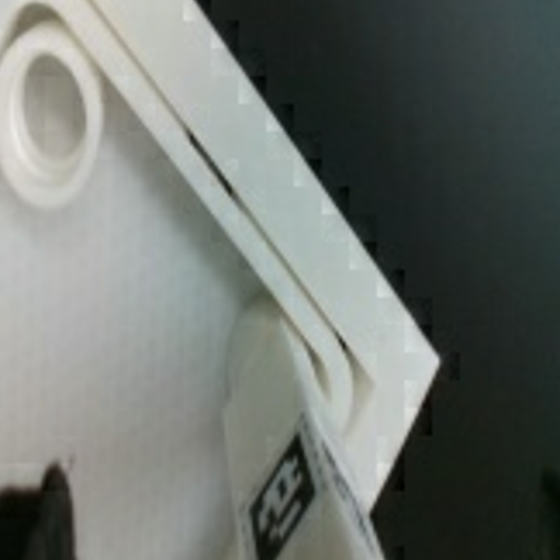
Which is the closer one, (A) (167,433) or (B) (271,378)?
(B) (271,378)

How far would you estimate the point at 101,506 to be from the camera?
233 millimetres

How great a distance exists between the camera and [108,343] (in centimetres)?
22.1

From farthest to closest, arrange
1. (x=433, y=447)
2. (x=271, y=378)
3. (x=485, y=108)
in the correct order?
(x=433, y=447) > (x=485, y=108) > (x=271, y=378)

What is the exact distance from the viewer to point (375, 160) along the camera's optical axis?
9.18 inches

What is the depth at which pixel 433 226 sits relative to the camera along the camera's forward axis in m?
0.245

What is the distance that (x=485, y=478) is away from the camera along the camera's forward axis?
27.5 cm

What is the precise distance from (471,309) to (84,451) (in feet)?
0.575

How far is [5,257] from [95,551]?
80 mm

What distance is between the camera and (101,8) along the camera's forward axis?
0.174 meters

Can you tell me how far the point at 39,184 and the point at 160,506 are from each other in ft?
0.320

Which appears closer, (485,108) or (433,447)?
(485,108)

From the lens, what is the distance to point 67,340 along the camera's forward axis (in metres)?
0.217

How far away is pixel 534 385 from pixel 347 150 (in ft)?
0.395

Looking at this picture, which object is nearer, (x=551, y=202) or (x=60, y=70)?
(x=60, y=70)

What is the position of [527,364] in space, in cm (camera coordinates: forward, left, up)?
(26.8, -12.0, -2.3)

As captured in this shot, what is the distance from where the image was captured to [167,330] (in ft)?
0.738

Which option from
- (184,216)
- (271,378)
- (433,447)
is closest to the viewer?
(271,378)

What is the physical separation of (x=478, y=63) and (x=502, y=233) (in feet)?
0.154

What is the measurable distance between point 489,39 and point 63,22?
17.1 cm

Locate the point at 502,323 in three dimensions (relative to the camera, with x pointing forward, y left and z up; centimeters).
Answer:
(26.1, -10.5, -1.1)

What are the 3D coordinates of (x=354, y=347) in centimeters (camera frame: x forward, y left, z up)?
(21.7, -2.9, -1.5)

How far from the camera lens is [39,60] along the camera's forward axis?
19.3cm
